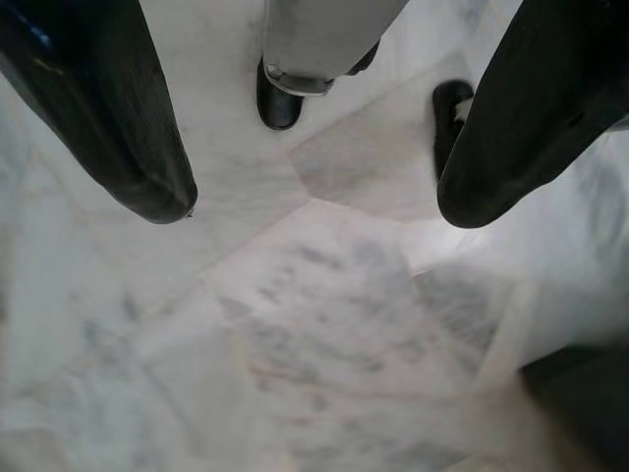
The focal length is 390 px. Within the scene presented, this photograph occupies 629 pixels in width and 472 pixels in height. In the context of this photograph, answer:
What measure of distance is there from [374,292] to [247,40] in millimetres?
453

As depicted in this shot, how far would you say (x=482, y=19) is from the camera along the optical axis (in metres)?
0.628

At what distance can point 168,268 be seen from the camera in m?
0.626

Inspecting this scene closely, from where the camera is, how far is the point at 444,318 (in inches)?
26.93

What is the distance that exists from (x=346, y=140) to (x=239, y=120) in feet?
0.567

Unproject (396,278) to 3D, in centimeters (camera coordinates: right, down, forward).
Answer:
(13.5, 7.5, 66.5)

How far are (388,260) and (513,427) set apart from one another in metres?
0.462

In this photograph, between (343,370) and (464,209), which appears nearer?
(464,209)

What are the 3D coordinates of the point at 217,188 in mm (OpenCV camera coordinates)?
(-158, -73, 618)

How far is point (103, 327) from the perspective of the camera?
2.060 ft

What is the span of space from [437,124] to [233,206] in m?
0.360

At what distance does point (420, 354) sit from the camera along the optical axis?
2.254 ft

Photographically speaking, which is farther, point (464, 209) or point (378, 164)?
point (378, 164)

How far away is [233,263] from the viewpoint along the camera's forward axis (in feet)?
2.082

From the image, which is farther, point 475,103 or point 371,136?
point 371,136

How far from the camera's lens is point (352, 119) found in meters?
0.627

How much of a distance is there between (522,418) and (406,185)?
544mm

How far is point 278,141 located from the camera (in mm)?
620

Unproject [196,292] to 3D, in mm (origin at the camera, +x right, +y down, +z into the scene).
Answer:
(-198, 94, 634)

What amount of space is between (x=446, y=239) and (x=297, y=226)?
0.257 m

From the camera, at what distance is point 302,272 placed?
25.49 inches
